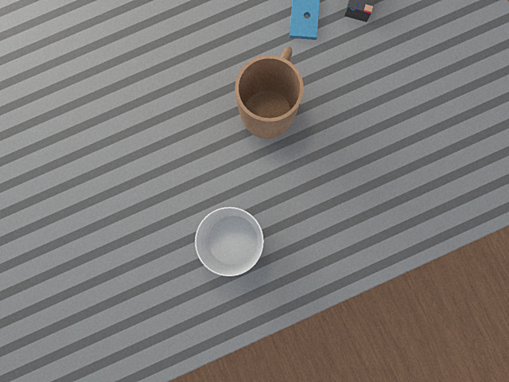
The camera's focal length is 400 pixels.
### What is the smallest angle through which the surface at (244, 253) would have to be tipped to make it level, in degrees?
0 deg

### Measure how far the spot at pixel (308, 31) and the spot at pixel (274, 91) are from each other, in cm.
11.2 cm

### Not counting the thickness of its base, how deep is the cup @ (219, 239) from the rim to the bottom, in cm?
7.8 cm

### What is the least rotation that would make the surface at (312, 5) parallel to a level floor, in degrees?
0 deg

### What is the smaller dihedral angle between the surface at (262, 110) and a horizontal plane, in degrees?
0 deg

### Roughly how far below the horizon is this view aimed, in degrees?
84 deg

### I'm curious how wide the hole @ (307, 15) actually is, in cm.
1.1 cm

